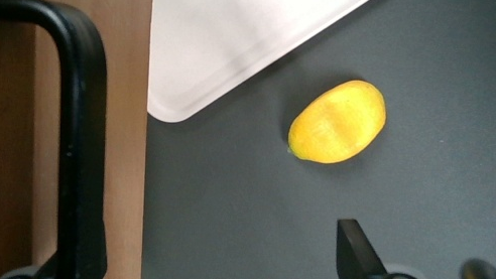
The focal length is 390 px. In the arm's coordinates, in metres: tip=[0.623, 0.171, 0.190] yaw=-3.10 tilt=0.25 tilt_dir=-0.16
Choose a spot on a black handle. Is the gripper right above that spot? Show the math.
Black handle: at (77, 143)
Going straight down, the gripper lands at: (289, 132)
Gap right in the picture ≈ -0.017 m
Gap up in the picture ≈ 0.046 m (measured in the arm's xy plane; from this camera angle, the point appears below the landing spot)
Picture right, in the arm's axes = (cos(yaw), sin(yaw)) = (cos(-3.10), sin(-3.10)) = (-0.999, -0.042)
Picture up, in the arm's axes = (-sin(yaw), cos(yaw)) = (0.042, -0.999)
Move = gap right · picture right + gap up · picture up = -0.017 · (-0.999, -0.042) + 0.046 · (0.042, -0.999) = (0.019, -0.045) m
Goal = tip + move = (0.623, 0.171) + (0.019, -0.045) = (0.642, 0.126) m
Length of the move = √(0.019² + (-0.045)²) = 0.049 m
Lined up (within 0.02 m)? 0.049 ≥ 0.02, so no
